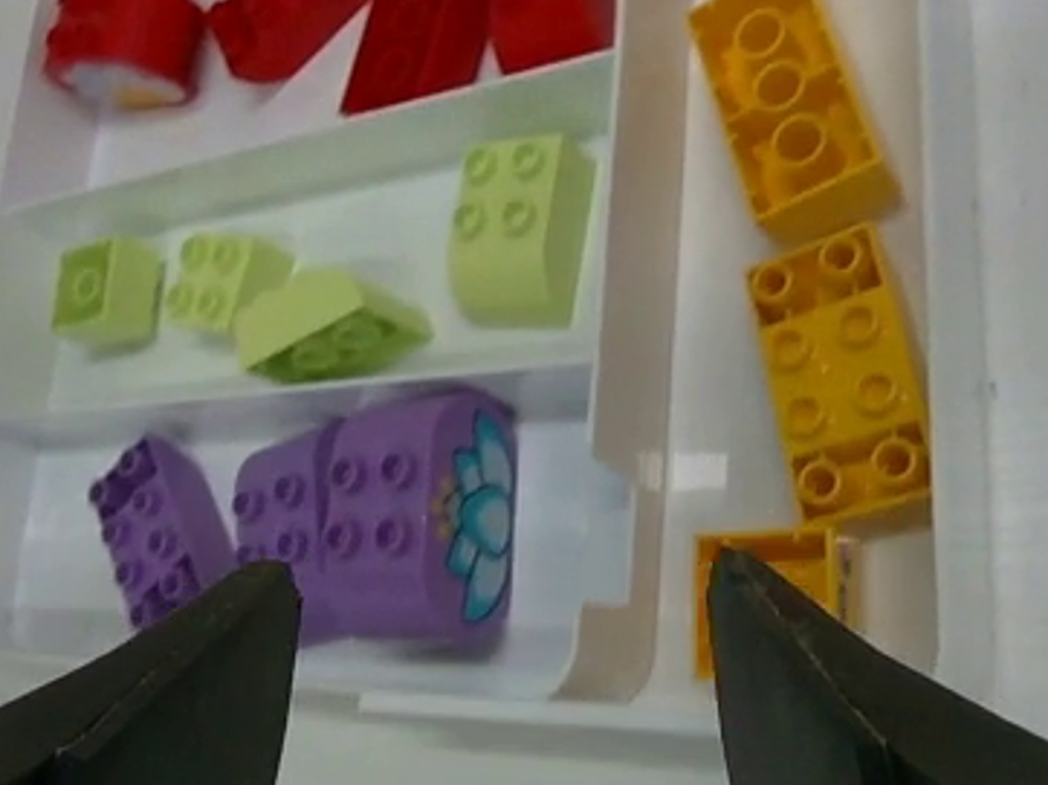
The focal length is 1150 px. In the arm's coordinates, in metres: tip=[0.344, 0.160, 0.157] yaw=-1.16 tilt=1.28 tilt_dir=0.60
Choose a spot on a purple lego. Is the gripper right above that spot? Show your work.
Purple lego: at (166, 537)
Where the gripper would land: (837, 685)
Gap right in the picture ≈ -0.189 m
Gap up in the picture ≈ 0.055 m
Picture right, in the arm's axes = (cos(yaw), sin(yaw)) = (cos(-1.16), sin(-1.16)) = (0.399, -0.917)
Picture up, in the arm's axes = (-sin(yaw), cos(yaw)) = (0.917, 0.399)
Move = gap right × picture right + gap up × picture up = -0.189 × (0.399, -0.917) + 0.055 × (0.917, 0.399) = (-0.025, 0.195) m
Target = tip + move = (0.344, 0.160) + (-0.025, 0.195) = (0.319, 0.355) m
Length of the move = √((-0.025)² + 0.195²) = 0.197 m
Lined up (within 0.02 m)? 0.197 ≥ 0.02, so no
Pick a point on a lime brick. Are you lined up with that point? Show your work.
Lime brick: at (525, 192)
Where the gripper would land: (837, 685)
Gap right in the picture ≈ -0.060 m
Gap up in the picture ≈ 0.129 m
Picture right, in the arm's axes = (cos(yaw), sin(yaw)) = (cos(-1.16), sin(-1.16)) = (0.399, -0.917)
Picture up, in the arm's axes = (-sin(yaw), cos(yaw)) = (0.917, 0.399)
Move = gap right × picture right + gap up × picture up = -0.060 × (0.399, -0.917) + 0.129 × (0.917, 0.399) = (0.094, 0.106) m
Target = tip + move = (0.344, 0.160) + (0.094, 0.106) = (0.438, 0.266) m
Length of the move = √(0.094² + 0.106²) = 0.142 m
Lined up (within 0.02 m)? 0.142 ≥ 0.02, so no
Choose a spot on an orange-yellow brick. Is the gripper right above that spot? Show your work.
Orange-yellow brick: at (803, 140)
Where the gripper would land: (837, 685)
Gap right in the picture ≈ 0.013 m, ignoring height (the point only appears left of the landing spot because of the viewpoint)
Gap up in the picture ≈ 0.121 m
Picture right, in the arm's axes = (cos(yaw), sin(yaw)) = (cos(-1.16), sin(-1.16)) = (0.399, -0.917)
Picture up, in the arm's axes = (-sin(yaw), cos(yaw)) = (0.917, 0.399)
Move = gap right × picture right + gap up × picture up = 0.013 × (0.399, -0.917) + 0.121 × (0.917, 0.399) = (0.116, 0.036) m
Target = tip + move = (0.344, 0.160) + (0.116, 0.036) = (0.460, 0.196) m
Length of the move = √(0.116² + 0.036²) = 0.121 m
Lined up (within 0.02 m)? 0.121 ≥ 0.02, so no
